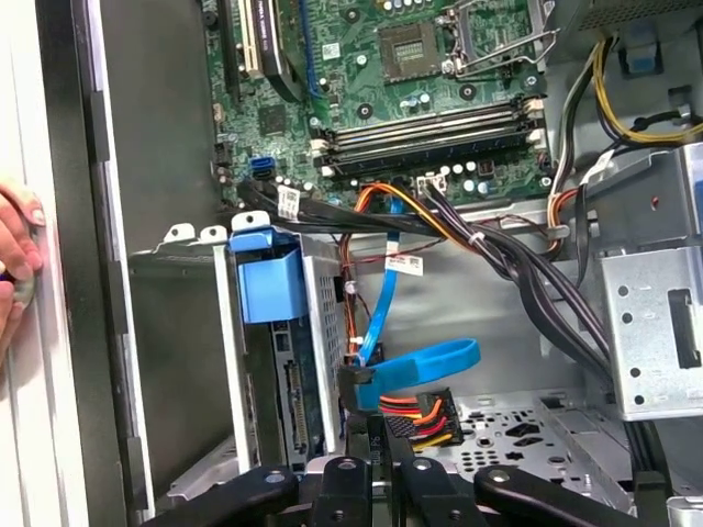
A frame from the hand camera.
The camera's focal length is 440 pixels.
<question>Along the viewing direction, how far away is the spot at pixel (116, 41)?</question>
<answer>21.7 cm</answer>
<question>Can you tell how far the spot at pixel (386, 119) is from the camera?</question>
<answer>32.4 cm</answer>
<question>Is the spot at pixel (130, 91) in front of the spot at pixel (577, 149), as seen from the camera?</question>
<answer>yes</answer>
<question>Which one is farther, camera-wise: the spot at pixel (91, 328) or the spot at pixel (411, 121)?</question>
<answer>the spot at pixel (411, 121)</answer>
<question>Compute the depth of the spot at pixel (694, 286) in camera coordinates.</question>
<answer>15.6 cm</answer>
